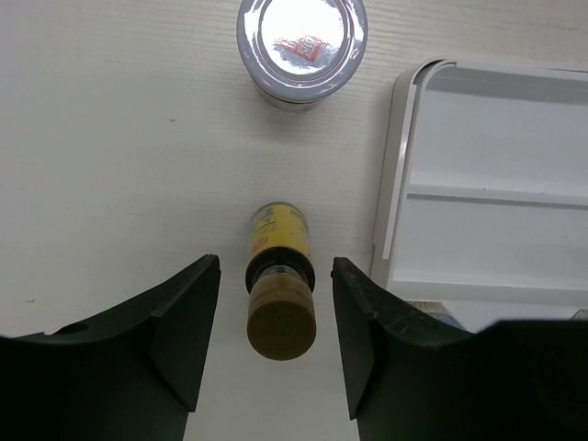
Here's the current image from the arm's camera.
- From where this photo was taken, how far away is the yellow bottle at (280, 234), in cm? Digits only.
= 20.4
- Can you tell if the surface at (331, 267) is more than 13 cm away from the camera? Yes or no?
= yes
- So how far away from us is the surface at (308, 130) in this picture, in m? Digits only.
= 0.268
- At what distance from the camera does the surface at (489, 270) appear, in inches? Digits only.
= 11.6
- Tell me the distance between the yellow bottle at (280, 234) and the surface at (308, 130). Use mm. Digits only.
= 101
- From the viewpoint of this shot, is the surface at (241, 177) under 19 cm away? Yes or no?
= no
